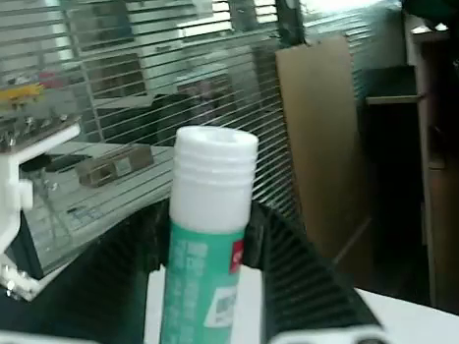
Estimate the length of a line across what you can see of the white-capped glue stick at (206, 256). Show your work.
Actual size ≈ 2.0 cm
Edges: (168, 253), (241, 259)
Apparent size = sqrt((241 - 168)^2 + (259 - 253)^2) = 73 px
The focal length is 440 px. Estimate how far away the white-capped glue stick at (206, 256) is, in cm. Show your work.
Depth = focal length * actual size / apparent size = 440 * 2.0 / 73 = 12.1 cm
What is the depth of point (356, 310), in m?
0.087
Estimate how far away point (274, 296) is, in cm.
9.3
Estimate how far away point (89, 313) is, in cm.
8.6
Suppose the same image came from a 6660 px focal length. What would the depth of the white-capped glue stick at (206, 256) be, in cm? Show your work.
Depth = focal length * actual size / apparent size = 6660 * 2.0 / 73 = 182.5 cm
